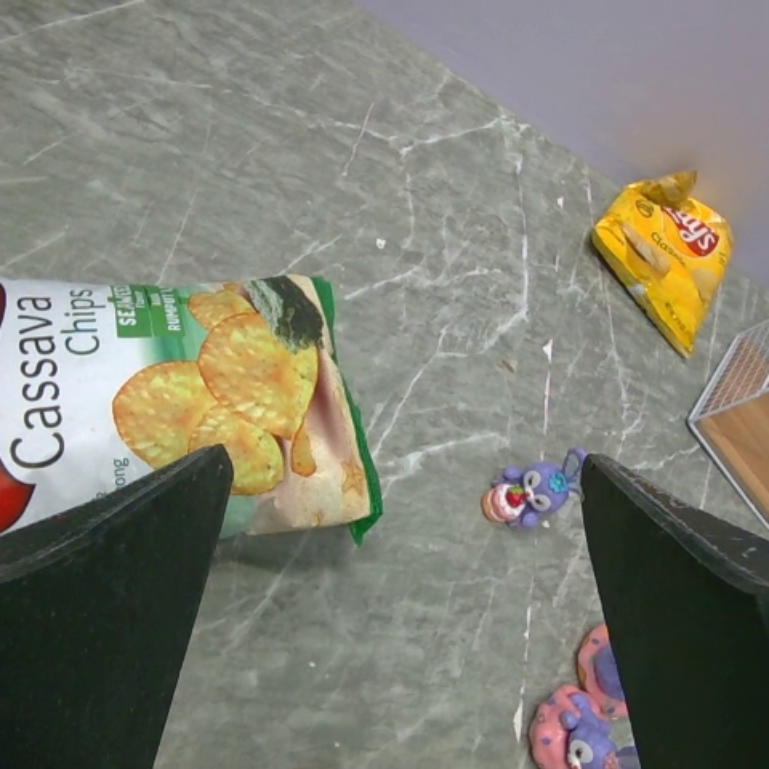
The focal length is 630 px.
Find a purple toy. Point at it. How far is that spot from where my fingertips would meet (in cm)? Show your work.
Where the fingertips would meet: pixel (402, 463), depth ≈ 14.9 cm
Purple toy: pixel (531, 492), depth ≈ 43.9 cm
Ahead = object depth − fingertip depth = 43.9 − 14.9 = 29.0 cm
Right of the fingertips ≈ 7.9 cm
Down from the fingertips ≈ 5.5 cm
Distance = √(ahead² + right² + down²) = √(29.0² + 7.9² + 5.5²) = 30.6 cm
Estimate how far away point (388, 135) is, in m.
0.56
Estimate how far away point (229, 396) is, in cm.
29.5
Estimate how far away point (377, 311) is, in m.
0.48
